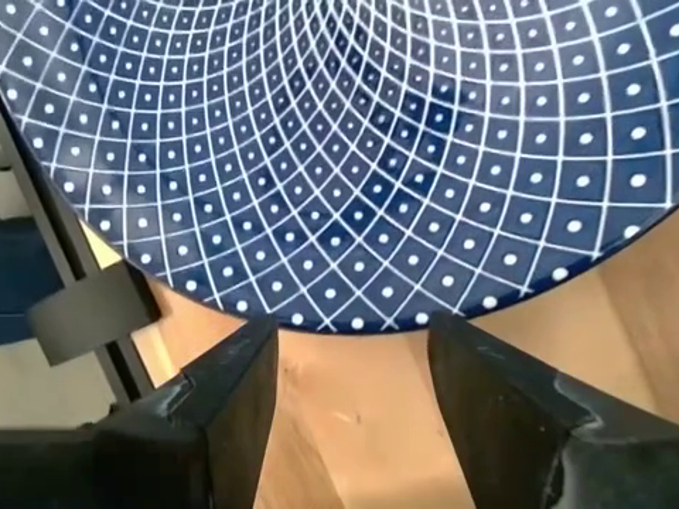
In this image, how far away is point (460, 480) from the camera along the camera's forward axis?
0.491 feet

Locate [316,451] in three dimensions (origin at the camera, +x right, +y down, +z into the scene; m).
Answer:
(-0.009, 0.071, 0.163)

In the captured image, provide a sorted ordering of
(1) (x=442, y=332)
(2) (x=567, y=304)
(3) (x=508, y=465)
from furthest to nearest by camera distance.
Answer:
(2) (x=567, y=304), (1) (x=442, y=332), (3) (x=508, y=465)

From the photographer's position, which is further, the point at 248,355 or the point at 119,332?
the point at 119,332

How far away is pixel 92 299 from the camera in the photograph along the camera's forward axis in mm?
169

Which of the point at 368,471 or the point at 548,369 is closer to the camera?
the point at 548,369

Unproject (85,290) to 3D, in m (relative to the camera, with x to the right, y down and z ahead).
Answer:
(-0.097, 0.014, 0.169)

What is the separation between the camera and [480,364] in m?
0.079

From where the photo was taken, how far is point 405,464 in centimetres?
15.4

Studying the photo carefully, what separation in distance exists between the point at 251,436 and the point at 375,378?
0.258 ft

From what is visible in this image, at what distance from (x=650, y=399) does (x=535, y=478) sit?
0.288ft

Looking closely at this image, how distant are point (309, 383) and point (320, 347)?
15mm

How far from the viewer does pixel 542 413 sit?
6.3 centimetres

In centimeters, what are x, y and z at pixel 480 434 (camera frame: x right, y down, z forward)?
(2.4, 3.1, 8.0)

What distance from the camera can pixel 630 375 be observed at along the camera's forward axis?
0.426 ft

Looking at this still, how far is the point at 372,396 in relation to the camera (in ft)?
0.499

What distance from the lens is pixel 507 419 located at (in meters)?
0.071

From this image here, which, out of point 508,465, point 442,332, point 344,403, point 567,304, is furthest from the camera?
point 344,403

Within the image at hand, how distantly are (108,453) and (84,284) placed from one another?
0.504 feet

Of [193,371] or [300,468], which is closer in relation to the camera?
[193,371]

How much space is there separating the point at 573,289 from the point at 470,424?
2.54 inches

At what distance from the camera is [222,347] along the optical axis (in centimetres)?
8.0
